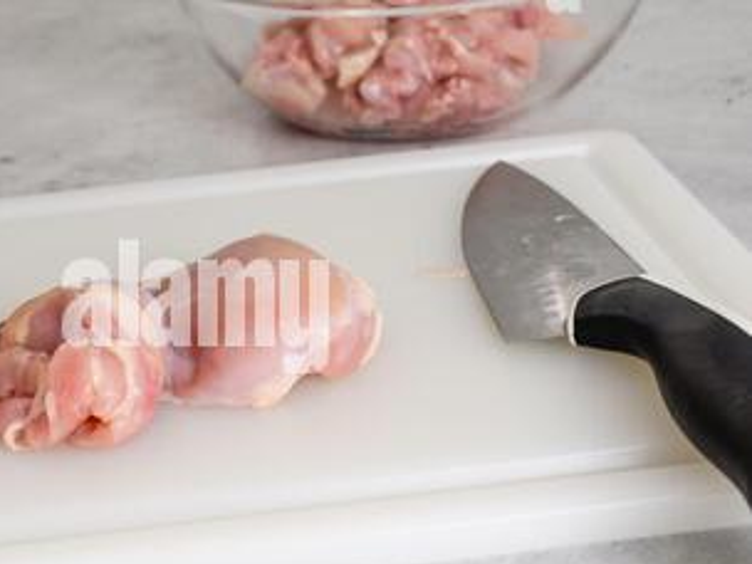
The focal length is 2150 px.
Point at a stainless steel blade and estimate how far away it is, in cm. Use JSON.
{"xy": [535, 253], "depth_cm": 94.0}
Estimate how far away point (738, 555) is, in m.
0.83
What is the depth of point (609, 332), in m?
0.89
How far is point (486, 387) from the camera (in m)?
0.90
